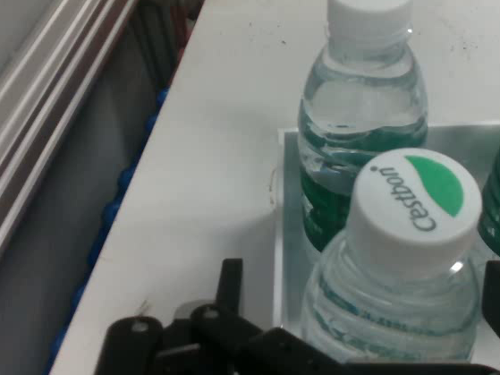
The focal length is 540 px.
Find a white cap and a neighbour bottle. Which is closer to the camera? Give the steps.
White cap: at (416, 200), depth ≈ 13.8 cm
Neighbour bottle: at (364, 99), depth ≈ 22.1 cm
Comparison: 13.8 < 22.1
Closer: white cap
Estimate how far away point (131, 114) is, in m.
0.816
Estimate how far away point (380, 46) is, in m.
0.204
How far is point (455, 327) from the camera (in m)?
0.162
